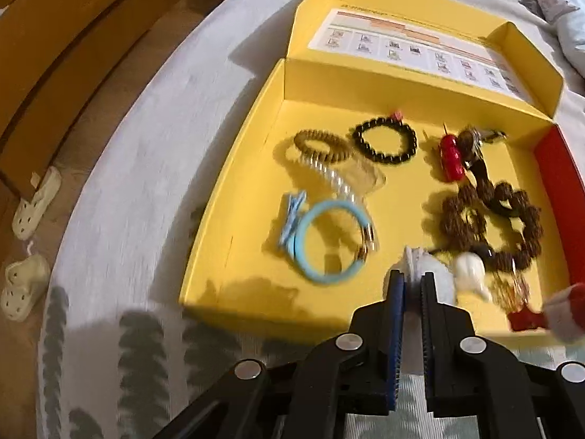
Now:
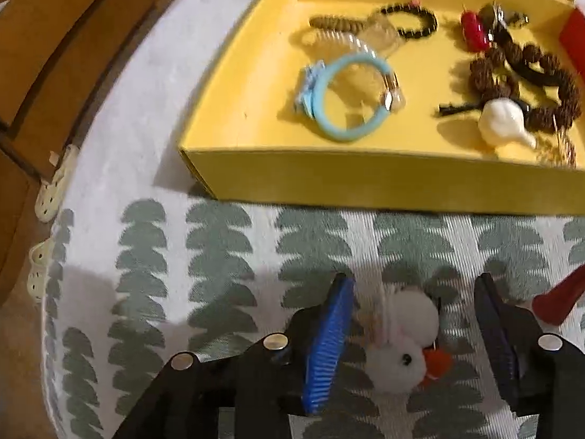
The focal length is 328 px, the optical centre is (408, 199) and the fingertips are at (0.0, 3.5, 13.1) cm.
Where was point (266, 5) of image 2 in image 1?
[254, 123]
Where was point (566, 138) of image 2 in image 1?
[521, 282]
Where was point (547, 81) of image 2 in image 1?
[514, 214]
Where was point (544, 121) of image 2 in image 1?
[503, 265]
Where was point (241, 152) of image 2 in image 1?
[236, 315]
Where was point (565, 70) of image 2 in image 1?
[532, 207]
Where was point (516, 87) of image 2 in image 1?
[483, 225]
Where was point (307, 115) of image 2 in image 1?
[290, 257]
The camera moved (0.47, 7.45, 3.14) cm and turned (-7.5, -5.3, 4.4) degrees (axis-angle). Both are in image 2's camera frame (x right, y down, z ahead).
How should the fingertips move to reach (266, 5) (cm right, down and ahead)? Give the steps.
Same point in image 1: (254, 123)
Lens distortion: too large to triangulate
Estimated depth ≈ 21.9 cm
Right of the camera ≈ -11.8 cm
Down from the camera ≈ -16.1 cm
From the fingertips = (right, down, depth) − fingertips = (-11.8, -16.1, 21.9) − (0.0, 3.5, 13.1) = (-11.8, -19.6, 8.8) cm
Between the fingers? no
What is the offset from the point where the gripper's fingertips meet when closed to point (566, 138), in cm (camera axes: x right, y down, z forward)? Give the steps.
Same point in image 1: (521, 282)
Lens distortion: too large to triangulate
Estimated depth ≈ 22.6 cm
Right of the camera ≈ 12.0 cm
Down from the camera ≈ -4.6 cm
From the fingertips = (right, down, depth) − fingertips = (12.0, -4.6, 22.6) − (0.0, 3.5, 13.1) = (12.0, -8.1, 9.5) cm
Between the fingers? no
